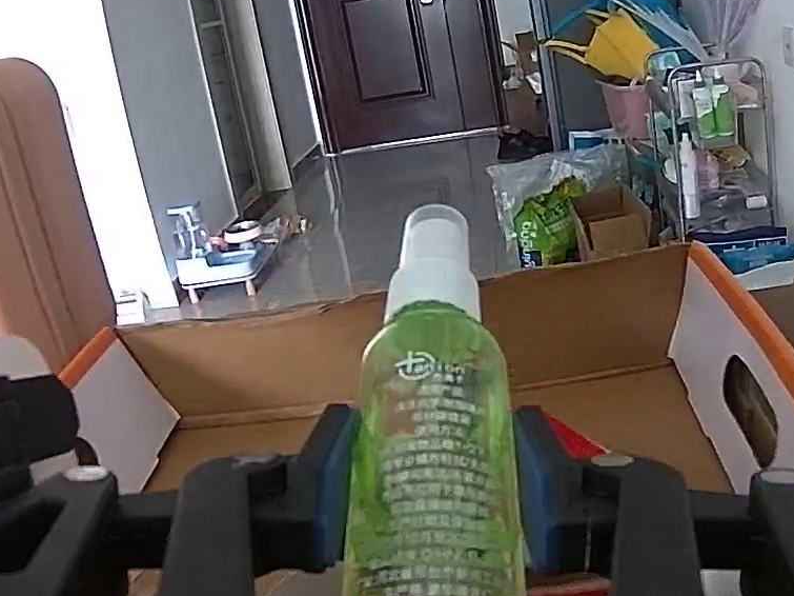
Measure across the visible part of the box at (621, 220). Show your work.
Real span ≈ 20.7 cm
Edge pixels: (577, 227), (651, 216)
Span in the image = √((651 - 577)² + (227 - 216)²) = 75 px
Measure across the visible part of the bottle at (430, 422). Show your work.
Real span ≈ 2.5 cm
Edge pixels: (361, 422), (511, 422)
Span in the image = 511 - 361 = 150 px
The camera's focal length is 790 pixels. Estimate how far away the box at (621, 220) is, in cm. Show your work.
Depth = focal length × real span / span in the image = 790 × 20.7 / 75 = 218.0 cm
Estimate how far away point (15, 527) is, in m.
0.08
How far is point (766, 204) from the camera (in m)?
1.85
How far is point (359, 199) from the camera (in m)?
3.83
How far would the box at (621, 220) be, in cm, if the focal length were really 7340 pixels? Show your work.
Depth = focal length × real span / span in the image = 7340 × 20.7 / 75 = 2025.8 cm
